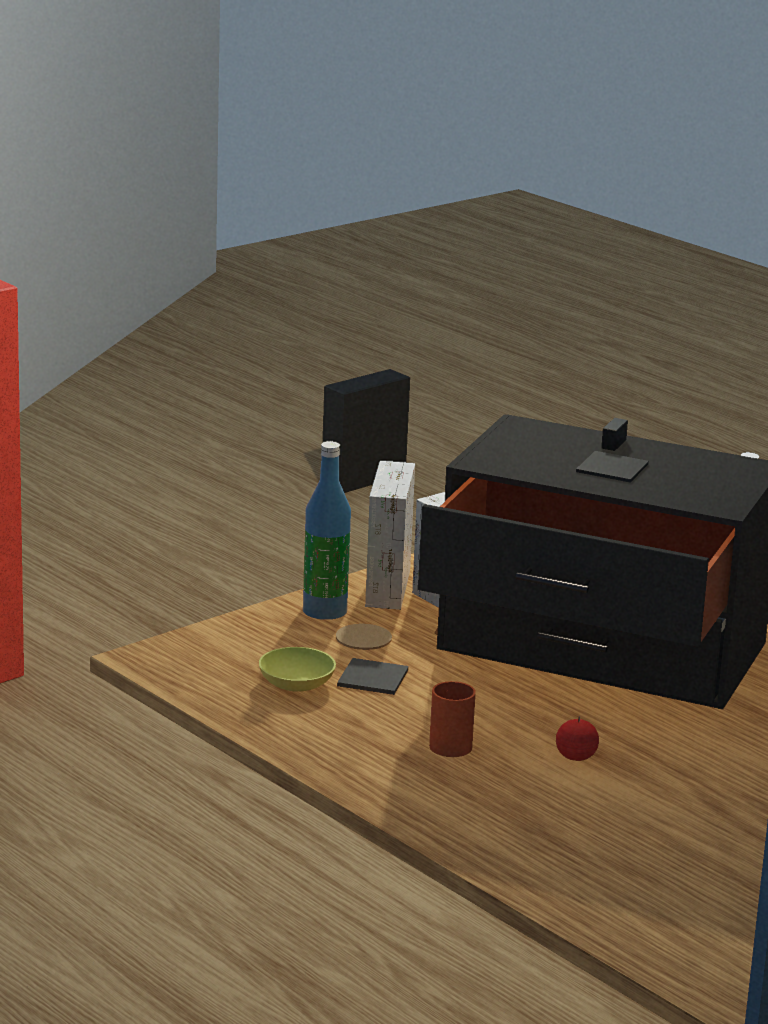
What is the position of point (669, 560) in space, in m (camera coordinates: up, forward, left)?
(-0.073, 3.710, -0.427)

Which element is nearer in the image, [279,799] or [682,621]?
[682,621]

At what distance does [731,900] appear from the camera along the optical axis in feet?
11.124

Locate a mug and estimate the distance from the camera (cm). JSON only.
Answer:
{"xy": [452, 719], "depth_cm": 371.8}

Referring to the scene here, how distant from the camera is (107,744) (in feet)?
18.813

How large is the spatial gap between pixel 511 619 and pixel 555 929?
31.32 inches

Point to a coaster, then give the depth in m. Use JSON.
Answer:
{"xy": [363, 636], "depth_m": 4.114}

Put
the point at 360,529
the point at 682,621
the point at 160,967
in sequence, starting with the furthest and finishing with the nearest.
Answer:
1. the point at 360,529
2. the point at 160,967
3. the point at 682,621

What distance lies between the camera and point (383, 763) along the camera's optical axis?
3.715 metres

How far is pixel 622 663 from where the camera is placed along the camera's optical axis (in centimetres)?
395.1

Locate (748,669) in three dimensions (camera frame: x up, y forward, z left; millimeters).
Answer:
(-258, 4061, -597)

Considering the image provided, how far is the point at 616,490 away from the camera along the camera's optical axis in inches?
153.52

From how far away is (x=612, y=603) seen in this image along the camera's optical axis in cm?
377.1

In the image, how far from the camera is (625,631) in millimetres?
3779

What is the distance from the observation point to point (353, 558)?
6787mm

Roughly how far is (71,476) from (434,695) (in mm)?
3693

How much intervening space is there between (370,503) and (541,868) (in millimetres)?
906

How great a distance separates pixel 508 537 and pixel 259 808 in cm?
185.4

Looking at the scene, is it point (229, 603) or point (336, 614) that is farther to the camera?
point (229, 603)
